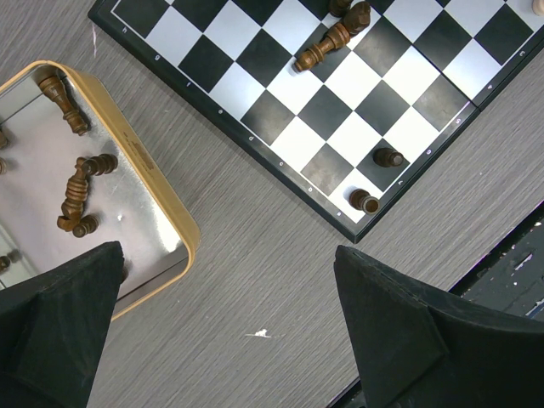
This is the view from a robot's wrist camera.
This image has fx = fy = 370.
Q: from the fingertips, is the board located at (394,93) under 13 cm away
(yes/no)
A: No.
